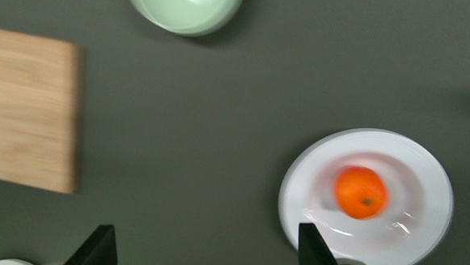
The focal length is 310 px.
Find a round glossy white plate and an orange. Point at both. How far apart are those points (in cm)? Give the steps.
Round glossy white plate: at (388, 241), depth ~ 45.4 cm
Orange: at (361, 194), depth ~ 39.9 cm
Difference in the image plane ~ 10.3 cm
Depth difference = 45.4 - 39.9 = 5.5 cm
Total distance = sqrt(difference in the image plane**2 + depth difference**2) = sqrt(10.3**2 + 5.5**2) = 11.7 cm
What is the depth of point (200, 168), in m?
0.479
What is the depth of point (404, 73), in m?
0.411
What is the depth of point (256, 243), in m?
0.500
